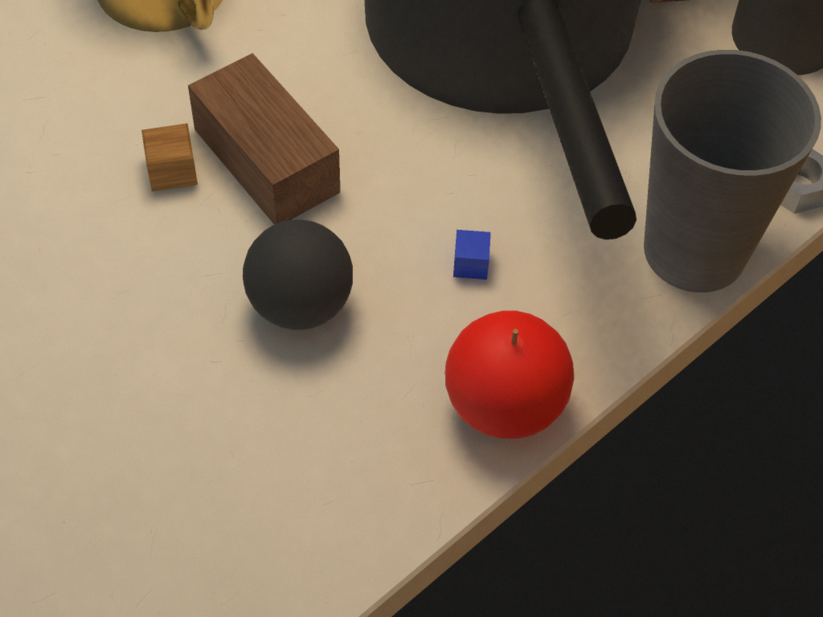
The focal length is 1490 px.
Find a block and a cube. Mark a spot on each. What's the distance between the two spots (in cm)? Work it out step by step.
Block: at (265, 139), depth ≈ 80.2 cm
Cube: at (472, 254), depth ≈ 78.6 cm
Gap in the image plane ≈ 12.7 cm
Depth gap = 80.2 - 78.6 = 1.6 cm
Total distance = √(gap in the image plane² + depth gap²) = √(12.7² + 1.6²) = 12.8 cm
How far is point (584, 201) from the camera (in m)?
0.685
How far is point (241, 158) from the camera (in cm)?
80.7
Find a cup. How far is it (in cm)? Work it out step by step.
Position in the image: (728, 132)
Edges: (650, 266), (768, 57)
Span in pixels = √((768 - 650)² + (266 - 57)²) = 240 px
Real span ≈ 12.8 cm
Depth = focal length · real span / span in pixels = 1490 · 12.8 / 240 = 79.5 cm
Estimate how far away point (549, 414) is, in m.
0.714
